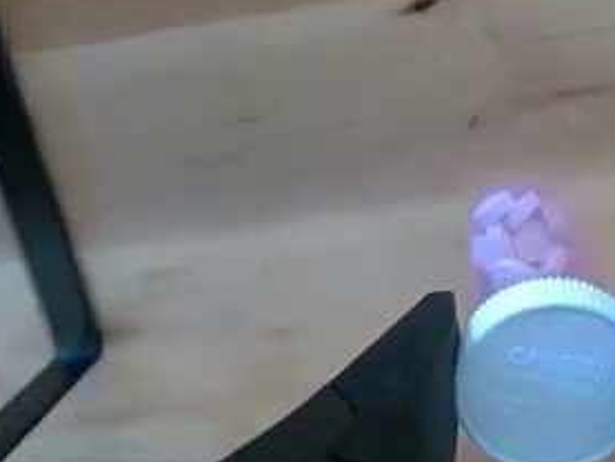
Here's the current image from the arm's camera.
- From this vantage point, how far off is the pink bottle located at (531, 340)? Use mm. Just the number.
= 87
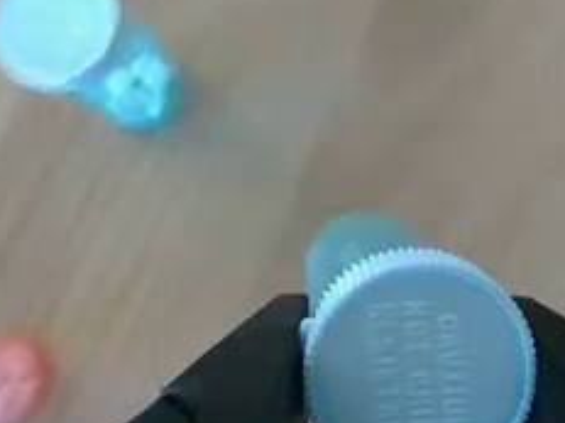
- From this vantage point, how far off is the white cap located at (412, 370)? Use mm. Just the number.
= 89
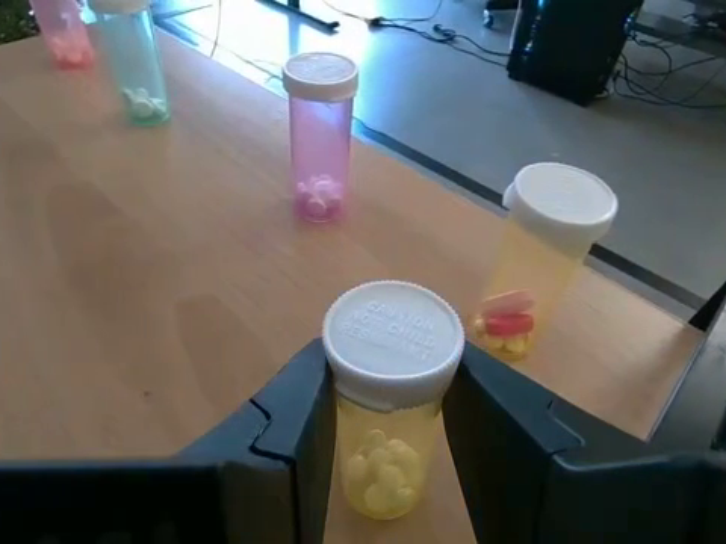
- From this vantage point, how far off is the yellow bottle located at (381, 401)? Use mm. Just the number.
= 87
